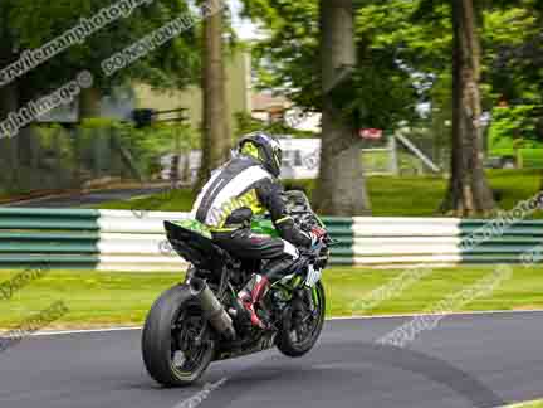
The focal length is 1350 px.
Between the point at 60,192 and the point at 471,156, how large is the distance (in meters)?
16.4

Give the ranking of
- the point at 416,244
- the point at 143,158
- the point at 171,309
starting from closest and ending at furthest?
1. the point at 171,309
2. the point at 416,244
3. the point at 143,158

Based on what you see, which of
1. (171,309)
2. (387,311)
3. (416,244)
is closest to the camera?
(171,309)

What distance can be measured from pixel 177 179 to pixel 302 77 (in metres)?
8.39

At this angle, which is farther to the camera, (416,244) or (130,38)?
(130,38)

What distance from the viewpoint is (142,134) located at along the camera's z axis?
45971mm

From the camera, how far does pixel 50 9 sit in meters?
28.5

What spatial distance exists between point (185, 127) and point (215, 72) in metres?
20.0

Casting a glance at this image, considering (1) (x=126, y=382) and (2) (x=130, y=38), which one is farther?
(2) (x=130, y=38)

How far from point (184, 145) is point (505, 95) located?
1666cm

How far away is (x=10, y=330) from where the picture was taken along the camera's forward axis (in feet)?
42.5

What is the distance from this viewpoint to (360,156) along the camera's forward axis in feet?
89.6

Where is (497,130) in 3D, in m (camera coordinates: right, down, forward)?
(9.23, -3.02, 54.84)

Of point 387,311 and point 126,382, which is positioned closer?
point 126,382

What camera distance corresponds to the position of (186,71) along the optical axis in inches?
1820

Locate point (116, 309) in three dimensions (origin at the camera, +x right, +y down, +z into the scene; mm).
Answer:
(-1719, 1165, 15076)

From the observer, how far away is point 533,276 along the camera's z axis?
21801mm

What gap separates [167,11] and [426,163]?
514 inches

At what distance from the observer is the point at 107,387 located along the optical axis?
31.4 ft

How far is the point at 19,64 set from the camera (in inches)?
1478

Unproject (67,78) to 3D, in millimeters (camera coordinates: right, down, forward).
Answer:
(-6136, -3763, 41087)

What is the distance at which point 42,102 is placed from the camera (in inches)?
1649

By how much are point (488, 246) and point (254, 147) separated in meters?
13.6
